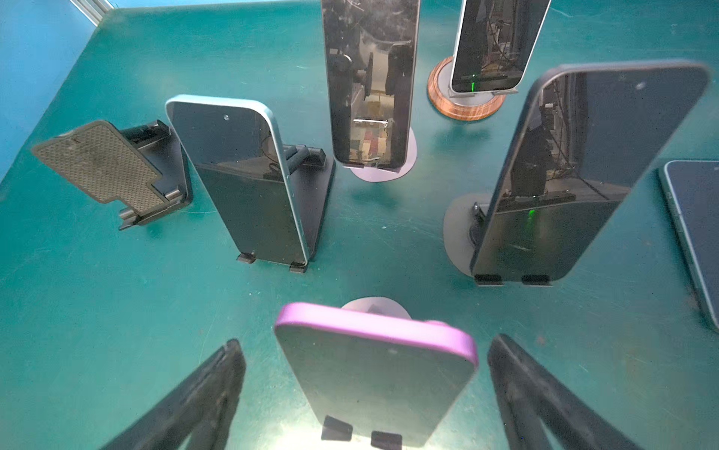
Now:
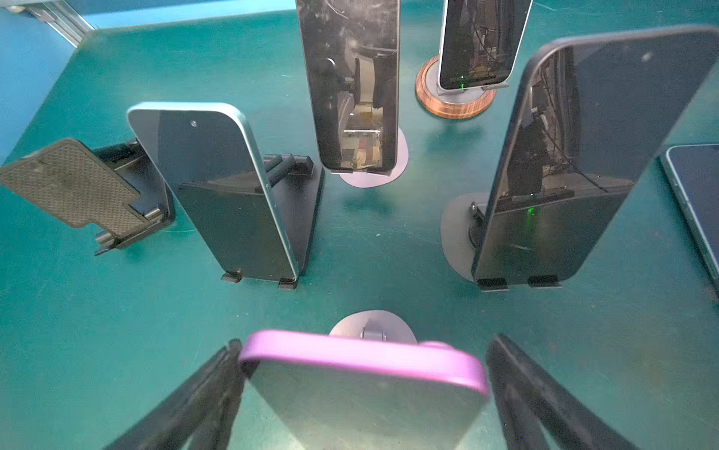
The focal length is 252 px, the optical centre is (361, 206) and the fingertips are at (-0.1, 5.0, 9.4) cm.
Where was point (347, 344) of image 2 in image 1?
[363, 316]
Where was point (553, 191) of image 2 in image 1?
[555, 194]
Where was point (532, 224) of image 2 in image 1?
[532, 225]
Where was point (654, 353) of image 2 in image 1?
[632, 351]
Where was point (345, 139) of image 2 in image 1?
[353, 129]
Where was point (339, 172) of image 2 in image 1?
[351, 166]
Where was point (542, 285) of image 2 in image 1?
[534, 283]
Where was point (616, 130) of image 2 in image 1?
[614, 144]
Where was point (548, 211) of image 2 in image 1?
[548, 214]
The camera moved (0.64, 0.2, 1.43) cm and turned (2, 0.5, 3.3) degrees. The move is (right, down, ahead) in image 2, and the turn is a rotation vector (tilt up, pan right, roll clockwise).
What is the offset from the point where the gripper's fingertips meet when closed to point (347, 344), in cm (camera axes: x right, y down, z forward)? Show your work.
Match in image 1: (363, 316)
Lens distortion: small
Corrected for the turn = (363, 316) rotated by (-2, -0.5, -3.3) degrees = (368, 326)
Disparity in x = 368 - 347 = 21 px
Pixels from centre = 368 - 361 = 7 px
Depth = (focal length × move right - pixels from centre × move ahead) / disparity = (252 × 0.64 - 7 × 1.43) / 21 = (161.28 - 10.01) / 21 = 151.27 / 21 = 7.2 cm
Right of the camera ≈ -0.4 cm
Down from the camera ≈ 3.7 cm
Offset = (right, down, depth) - fingertips = (-0.4, 3.7, 7.2) - (-0.1, 5.0, 9.4) = (-0.3, -1.3, -2.2) cm
Between the fingers? no
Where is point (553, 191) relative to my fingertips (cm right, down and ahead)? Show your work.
Match in image 1: (555, 194)
Lens distortion: small
Corrected for the turn = (555, 194) rotated by (-2, -0.5, -3.3) degrees = (550, 192)
Disparity in x = 550 - 553 = -3 px, too small to triangulate
Depth ≈ 13.7 cm
Right of the camera = (x - centre x) × depth / focal length = (553 - 361) × 13.7 / 252 = 10.4 cm
Down from the camera = (y - centre y) × depth / focal length = (191 - 206) × 13.7 / 252 = -0.8 cm
Offset = (right, down, depth) - fingertips = (10.4, -0.8, 13.7) - (-0.1, 5.0, 9.4) = (10.5, -5.8, 4.3) cm
Between the fingers? no
